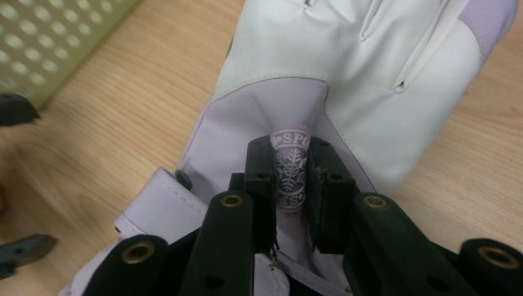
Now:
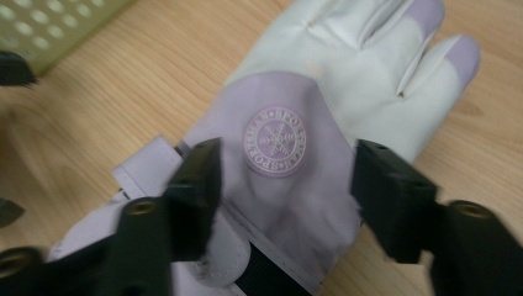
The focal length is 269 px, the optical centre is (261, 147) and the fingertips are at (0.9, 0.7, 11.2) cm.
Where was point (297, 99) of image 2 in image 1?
[307, 111]
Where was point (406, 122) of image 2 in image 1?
[404, 118]
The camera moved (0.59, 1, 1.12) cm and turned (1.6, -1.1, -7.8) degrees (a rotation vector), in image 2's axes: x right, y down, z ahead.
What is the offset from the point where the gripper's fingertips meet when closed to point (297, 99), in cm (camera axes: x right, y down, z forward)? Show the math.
Match in image 1: (307, 111)
Lens distortion: small
With the camera's turn undone = (307, 111) rotated by (-1.6, 1.1, 7.8) degrees = (316, 125)
Disparity in y = 125 - 99 = 26 px
Pixels from centre = 125 - 147 = -22 px
Depth = (focal length · move down - pixels from centre · move ahead) / disparity = (269 · 1 - (-22) · 1.12) / 26 = (269 - (-24.64)) / 26 = 293.64 / 26 = 11.3 cm
Right of the camera = (x - centre x) · depth / focal length = (297 - 261) · 11.3 / 269 = 1.5 cm
Down from the camera = (y - centre y) · depth / focal length = (99 - 147) · 11.3 / 269 = -2.0 cm
From the fingertips = (right, down, depth) - fingertips = (1.5, -2.0, 11.3) - (0.9, 0.7, 11.2) = (0.6, -2.7, 0.1) cm
Between the fingers? no
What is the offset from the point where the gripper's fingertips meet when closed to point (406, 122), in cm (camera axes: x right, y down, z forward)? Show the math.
Match in image 1: (404, 118)
Lens distortion: small
With the camera's turn undone = (404, 118) rotated by (-1.6, 1.1, 7.8) degrees = (413, 145)
Disparity in y = 145 - 122 = 23 px
Pixels from centre = 145 - 147 = -2 px
Depth = (focal length · move down - pixels from centre · move ahead) / disparity = (269 · 1 - (-2) · 1.12) / 23 = (269 - (-2.24)) / 23 = 271.24 / 23 = 11.8 cm
Right of the camera = (x - centre x) · depth / focal length = (406 - 261) · 11.8 / 269 = 6.4 cm
Down from the camera = (y - centre y) · depth / focal length = (122 - 147) · 11.8 / 269 = -1.1 cm
From the fingertips = (right, down, depth) - fingertips = (6.4, -1.1, 11.8) - (0.9, 0.7, 11.2) = (5.5, -1.8, 0.6) cm
Between the fingers? no
